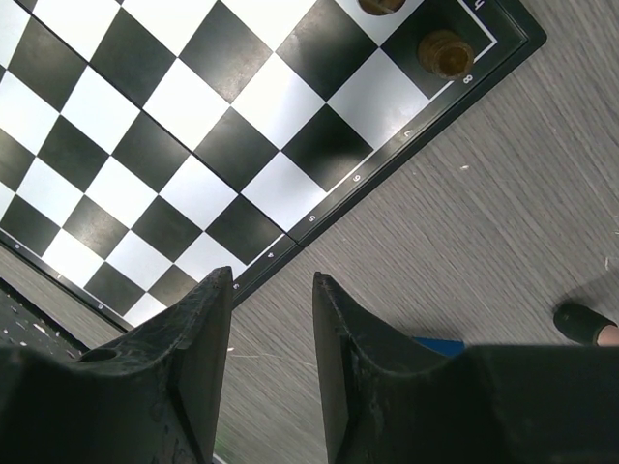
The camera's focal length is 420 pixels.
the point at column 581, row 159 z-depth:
20.9 centimeters
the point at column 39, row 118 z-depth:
20.6 centimeters
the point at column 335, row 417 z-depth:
8.5 centimeters
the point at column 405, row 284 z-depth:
25.4 centimeters
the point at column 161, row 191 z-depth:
22.0 centimeters
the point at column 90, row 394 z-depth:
4.4 centimeters
